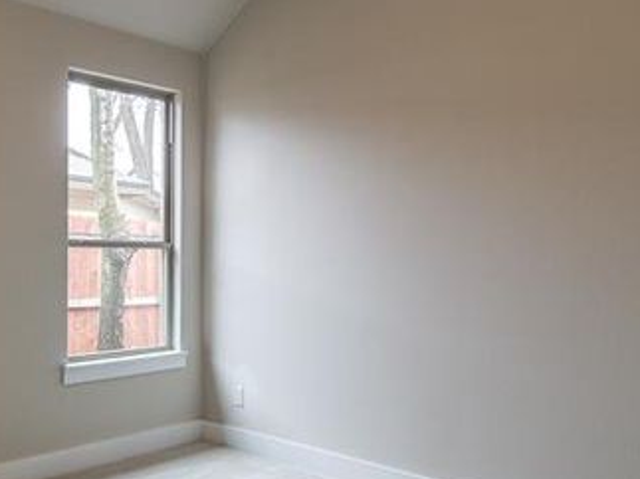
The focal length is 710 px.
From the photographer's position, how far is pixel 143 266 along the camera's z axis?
412cm

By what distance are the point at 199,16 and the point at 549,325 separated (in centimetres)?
252

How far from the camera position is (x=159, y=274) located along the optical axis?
422cm

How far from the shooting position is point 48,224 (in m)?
3.51

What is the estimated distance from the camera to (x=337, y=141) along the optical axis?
3784 mm

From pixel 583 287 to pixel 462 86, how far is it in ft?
3.38

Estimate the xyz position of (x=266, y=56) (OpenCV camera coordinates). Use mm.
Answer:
(-347, -1041, 4092)

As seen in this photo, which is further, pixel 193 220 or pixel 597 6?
pixel 193 220

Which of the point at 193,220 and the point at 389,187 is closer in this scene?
the point at 389,187

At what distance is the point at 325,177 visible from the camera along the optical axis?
3.82 meters

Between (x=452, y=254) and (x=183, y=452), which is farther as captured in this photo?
(x=183, y=452)

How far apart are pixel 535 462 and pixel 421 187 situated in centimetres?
131

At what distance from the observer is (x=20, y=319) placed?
3384 millimetres

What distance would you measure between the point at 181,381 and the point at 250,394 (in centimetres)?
45

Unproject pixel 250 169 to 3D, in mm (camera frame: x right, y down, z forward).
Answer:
(-444, -405, 4150)

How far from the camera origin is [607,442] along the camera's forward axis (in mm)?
2991

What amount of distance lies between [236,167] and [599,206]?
201 cm

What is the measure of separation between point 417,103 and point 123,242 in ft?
5.80

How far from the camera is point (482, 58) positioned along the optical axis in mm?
3323

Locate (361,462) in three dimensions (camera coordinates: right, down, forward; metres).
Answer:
(0.17, 1.13, 3.64)

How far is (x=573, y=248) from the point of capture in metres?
3.08
